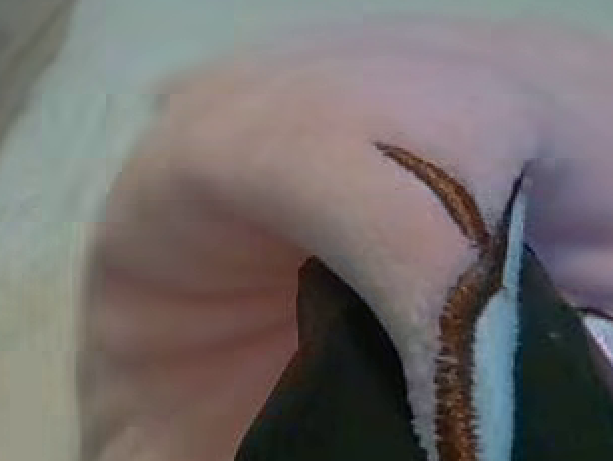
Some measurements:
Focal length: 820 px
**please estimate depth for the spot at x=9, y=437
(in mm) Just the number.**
362

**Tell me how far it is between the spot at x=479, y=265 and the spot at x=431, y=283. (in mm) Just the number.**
5

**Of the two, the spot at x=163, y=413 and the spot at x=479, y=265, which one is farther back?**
spot at x=163, y=413

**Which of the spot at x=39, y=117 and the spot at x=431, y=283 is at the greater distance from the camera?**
spot at x=39, y=117

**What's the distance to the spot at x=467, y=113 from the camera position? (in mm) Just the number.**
86

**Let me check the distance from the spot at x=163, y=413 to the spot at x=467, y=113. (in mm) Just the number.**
79

